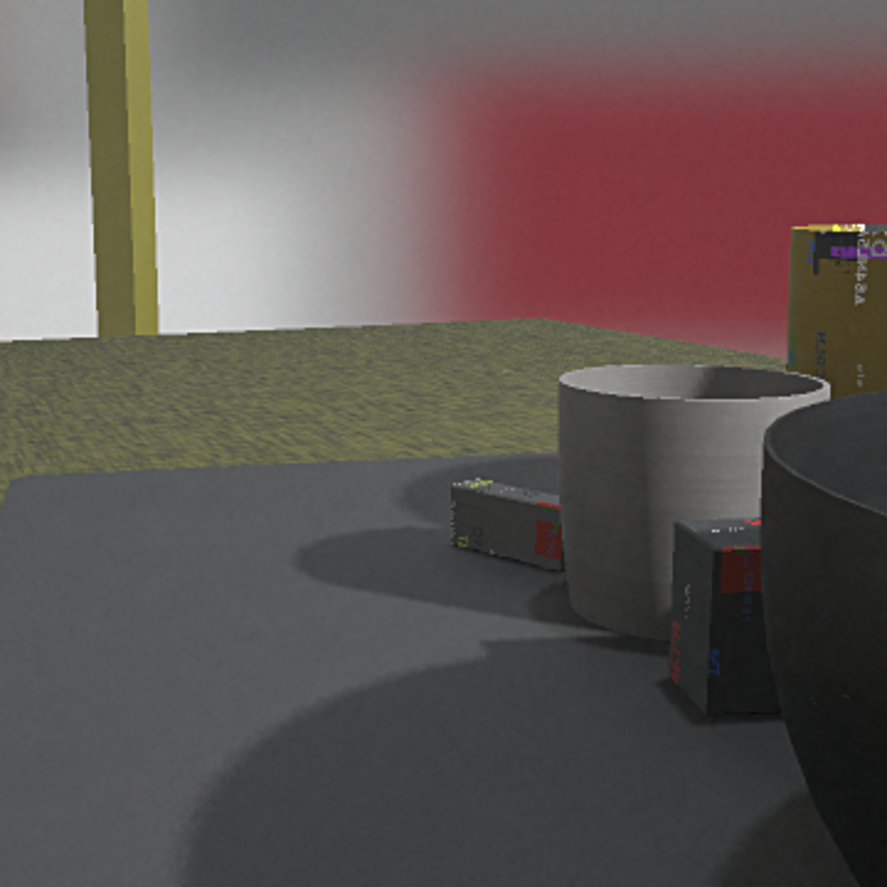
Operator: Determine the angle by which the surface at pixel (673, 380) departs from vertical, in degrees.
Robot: 0
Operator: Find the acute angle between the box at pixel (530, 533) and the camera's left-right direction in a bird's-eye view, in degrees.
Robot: 44
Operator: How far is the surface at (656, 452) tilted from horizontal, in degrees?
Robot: 89
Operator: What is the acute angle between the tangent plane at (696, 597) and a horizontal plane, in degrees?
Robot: 90
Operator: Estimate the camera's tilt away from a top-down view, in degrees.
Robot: 79
